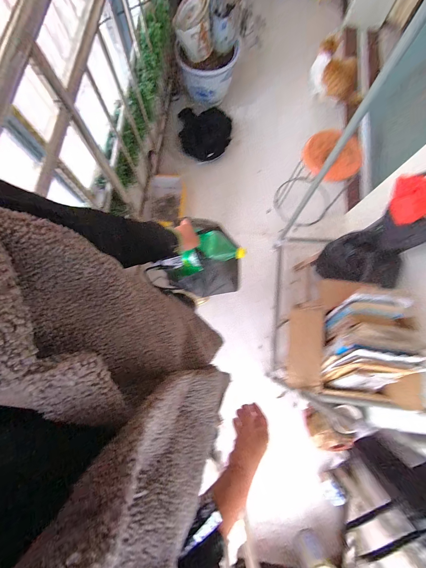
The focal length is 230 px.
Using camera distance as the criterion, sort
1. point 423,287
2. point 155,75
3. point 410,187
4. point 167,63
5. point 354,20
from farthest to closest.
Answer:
point 354,20 → point 167,63 → point 155,75 → point 423,287 → point 410,187

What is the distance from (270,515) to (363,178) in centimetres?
202.7

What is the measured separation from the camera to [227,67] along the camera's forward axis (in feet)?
4.390

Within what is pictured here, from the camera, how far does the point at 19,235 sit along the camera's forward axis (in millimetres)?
153

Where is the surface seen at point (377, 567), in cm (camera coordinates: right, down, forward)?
(66.7, 115.0, 91.8)

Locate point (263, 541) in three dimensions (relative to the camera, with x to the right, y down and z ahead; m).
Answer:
(0.242, 1.236, 1.085)

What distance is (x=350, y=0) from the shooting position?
1722 mm

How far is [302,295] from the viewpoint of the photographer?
1292 millimetres

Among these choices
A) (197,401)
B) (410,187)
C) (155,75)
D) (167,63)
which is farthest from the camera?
(167,63)

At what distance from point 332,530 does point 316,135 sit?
5.930ft

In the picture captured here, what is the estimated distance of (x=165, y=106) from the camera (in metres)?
1.489

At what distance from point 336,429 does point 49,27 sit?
1963mm

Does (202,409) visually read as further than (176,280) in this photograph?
No

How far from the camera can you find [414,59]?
3.788 ft

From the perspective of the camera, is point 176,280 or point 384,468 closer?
point 176,280

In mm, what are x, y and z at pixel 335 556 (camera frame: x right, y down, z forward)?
(510, 1139, 946)

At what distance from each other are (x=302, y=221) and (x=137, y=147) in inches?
40.48

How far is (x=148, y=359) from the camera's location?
0.710ft

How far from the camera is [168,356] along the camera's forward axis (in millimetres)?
238

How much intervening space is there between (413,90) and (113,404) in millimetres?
1929

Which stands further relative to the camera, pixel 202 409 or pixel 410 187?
pixel 410 187

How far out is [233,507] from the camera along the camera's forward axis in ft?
1.131

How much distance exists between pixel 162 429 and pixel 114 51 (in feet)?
5.155
